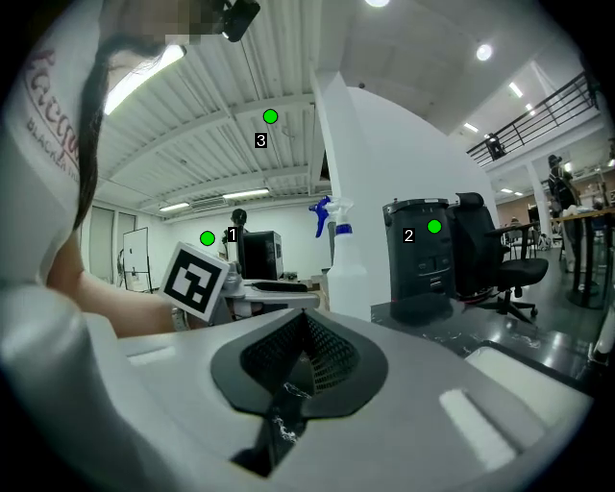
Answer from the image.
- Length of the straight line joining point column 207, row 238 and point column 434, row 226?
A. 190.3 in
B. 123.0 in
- A
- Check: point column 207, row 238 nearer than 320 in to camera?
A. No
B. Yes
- B
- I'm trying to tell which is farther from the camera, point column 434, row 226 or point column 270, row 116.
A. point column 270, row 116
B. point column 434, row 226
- A
